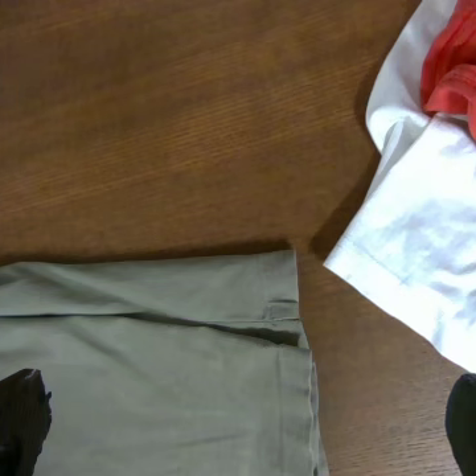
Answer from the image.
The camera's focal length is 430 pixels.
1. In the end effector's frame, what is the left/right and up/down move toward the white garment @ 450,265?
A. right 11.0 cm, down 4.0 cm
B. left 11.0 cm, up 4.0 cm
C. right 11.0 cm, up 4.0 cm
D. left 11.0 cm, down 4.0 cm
A.
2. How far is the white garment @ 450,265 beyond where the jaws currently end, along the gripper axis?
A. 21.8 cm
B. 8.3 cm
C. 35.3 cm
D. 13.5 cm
D.
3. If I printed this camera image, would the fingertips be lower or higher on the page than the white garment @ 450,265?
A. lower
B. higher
A.
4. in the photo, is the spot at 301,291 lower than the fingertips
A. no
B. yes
A.
